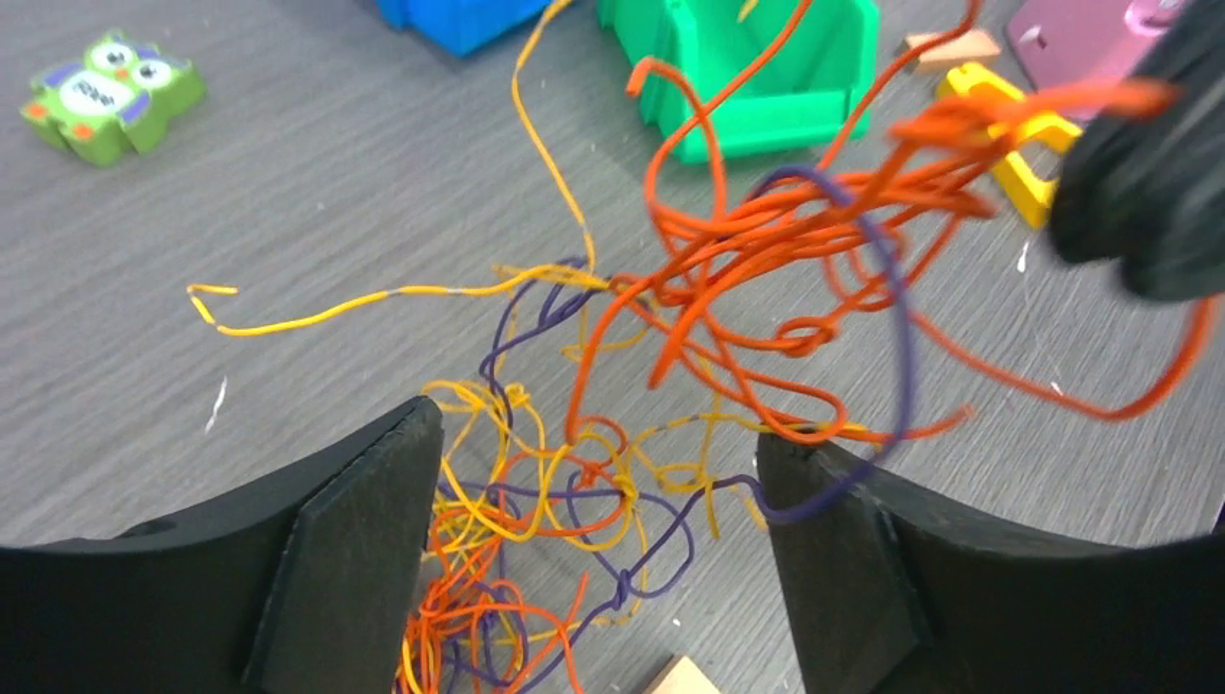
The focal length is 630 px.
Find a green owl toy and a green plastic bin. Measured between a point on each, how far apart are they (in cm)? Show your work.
Green owl toy: pixel (104, 107), depth ≈ 30.4 cm
Green plastic bin: pixel (785, 114), depth ≈ 34.8 cm
Offset in the image plane ≈ 34.7 cm
Depth offset = 34.8 - 30.4 = 4.4 cm
Distance = √(offset in the image plane² + depth offset²) = √(34.7² + 4.4²) = 35.0 cm
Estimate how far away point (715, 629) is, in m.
0.257
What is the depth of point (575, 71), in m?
0.396
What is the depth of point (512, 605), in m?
0.243
